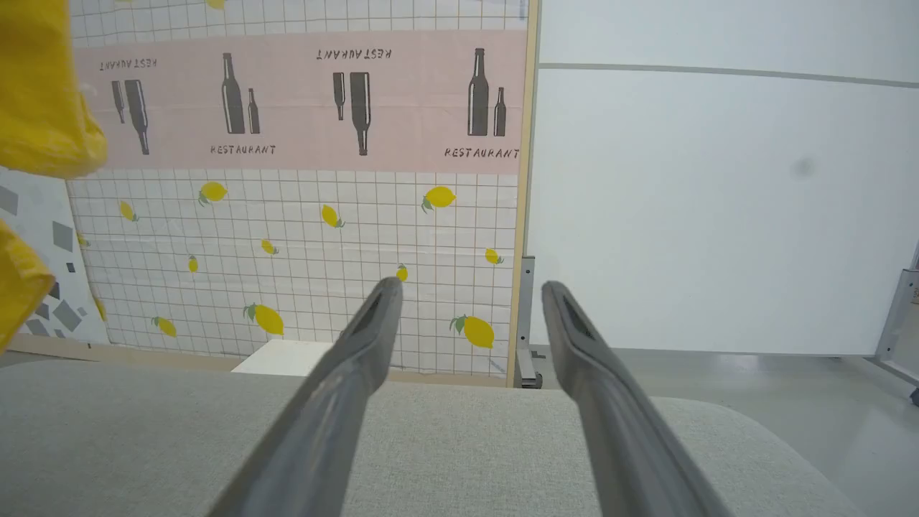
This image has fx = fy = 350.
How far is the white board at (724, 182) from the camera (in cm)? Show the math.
Actual size ≈ 77.7 cm
Endpoints: (718, 350), (729, 75)
Apparent size = sqrt((729 - 718)^2 + (350 - 75)^2) = 275 px
Depth = focal length * actual size / apparent size = 350 * 77.7 / 275 = 98.9 cm
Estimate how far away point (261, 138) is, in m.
0.84
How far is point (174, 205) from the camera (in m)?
0.91
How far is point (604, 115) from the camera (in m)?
0.93
